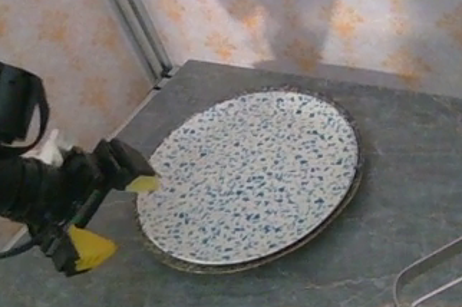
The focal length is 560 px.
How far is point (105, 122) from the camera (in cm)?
88.7
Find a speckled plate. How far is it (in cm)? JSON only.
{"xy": [261, 168], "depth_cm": 62.0}
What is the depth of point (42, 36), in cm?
78.0
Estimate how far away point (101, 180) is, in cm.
51.7
